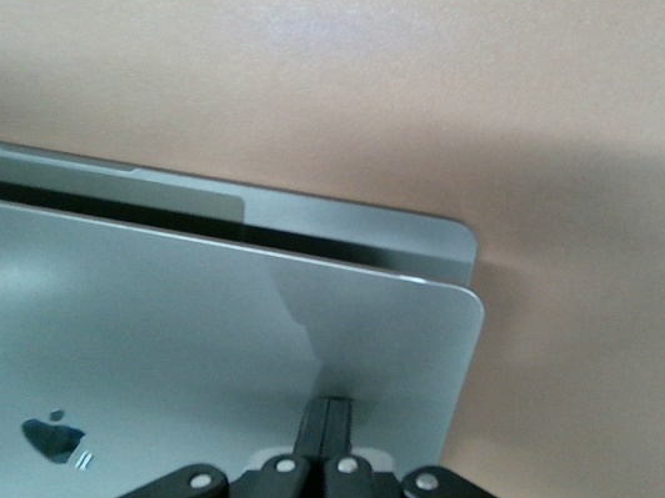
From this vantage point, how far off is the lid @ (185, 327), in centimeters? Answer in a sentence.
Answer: The camera sees the lid @ (185, 327) at a depth of 16.5 cm.
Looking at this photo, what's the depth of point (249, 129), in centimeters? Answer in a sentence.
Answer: The distance from the camera to point (249, 129) comes out to 17.3 cm.
